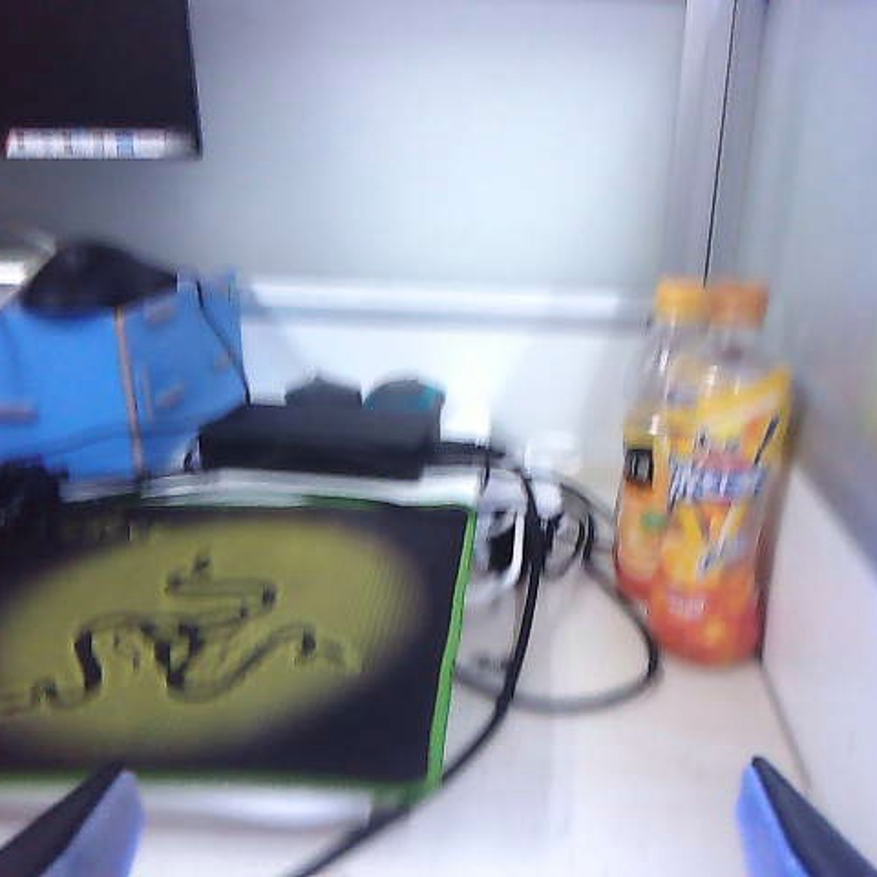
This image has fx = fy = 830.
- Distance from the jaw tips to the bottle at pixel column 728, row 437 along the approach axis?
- 310 mm
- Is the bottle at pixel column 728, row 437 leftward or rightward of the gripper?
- right
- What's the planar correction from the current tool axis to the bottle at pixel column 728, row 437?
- 113 mm to the right and 146 mm down
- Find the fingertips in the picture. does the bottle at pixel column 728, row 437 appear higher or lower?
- higher
